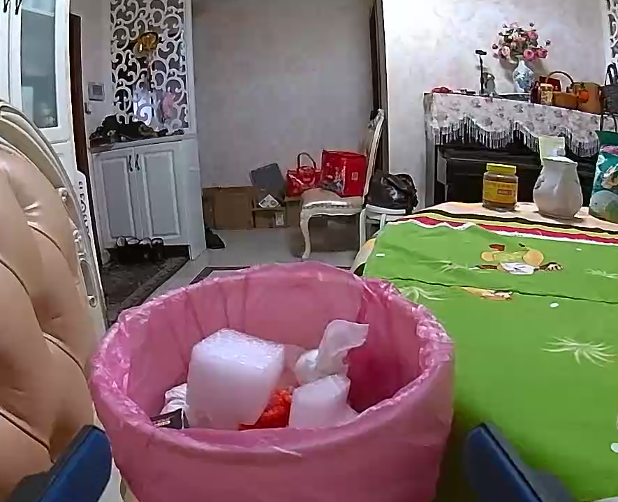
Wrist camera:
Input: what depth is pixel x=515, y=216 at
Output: 0.88 meters
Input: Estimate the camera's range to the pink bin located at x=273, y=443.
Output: 0.18 meters
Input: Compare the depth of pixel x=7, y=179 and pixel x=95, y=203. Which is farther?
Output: pixel x=95, y=203
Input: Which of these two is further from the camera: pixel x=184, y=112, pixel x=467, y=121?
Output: pixel x=184, y=112
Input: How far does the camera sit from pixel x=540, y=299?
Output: 0.43 meters
